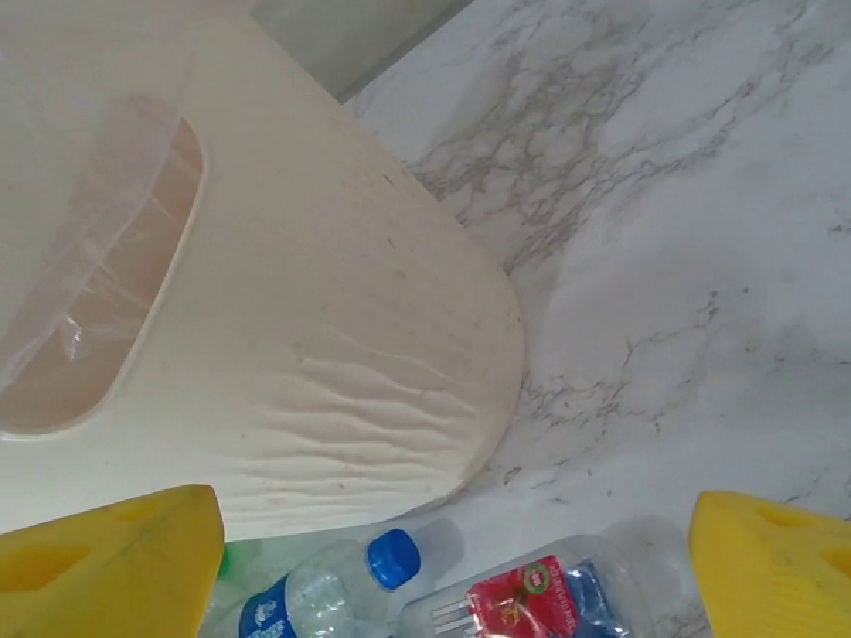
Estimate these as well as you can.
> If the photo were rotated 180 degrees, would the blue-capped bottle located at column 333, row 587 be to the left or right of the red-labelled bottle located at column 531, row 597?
Right.
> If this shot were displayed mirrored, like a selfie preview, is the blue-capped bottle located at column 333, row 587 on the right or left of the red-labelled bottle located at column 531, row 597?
Right.
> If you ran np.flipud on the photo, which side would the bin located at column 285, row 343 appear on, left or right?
Left.
